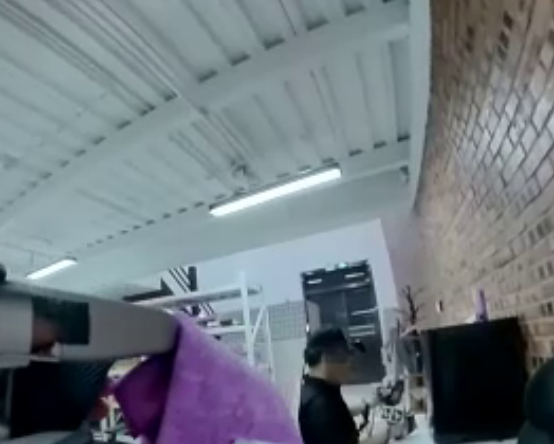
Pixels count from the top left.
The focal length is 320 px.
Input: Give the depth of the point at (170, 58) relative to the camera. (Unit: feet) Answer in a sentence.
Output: The camera sees the point at (170, 58) at a depth of 7.2 feet.
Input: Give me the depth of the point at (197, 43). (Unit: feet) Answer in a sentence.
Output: The distance between the lens and the point at (197, 43) is 7.1 feet.
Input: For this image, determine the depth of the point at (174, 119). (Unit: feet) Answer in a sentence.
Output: Seen from the camera, the point at (174, 119) lies at a depth of 8.3 feet.
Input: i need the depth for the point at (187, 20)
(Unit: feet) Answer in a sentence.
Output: The z-distance from the camera to the point at (187, 20) is 6.5 feet.
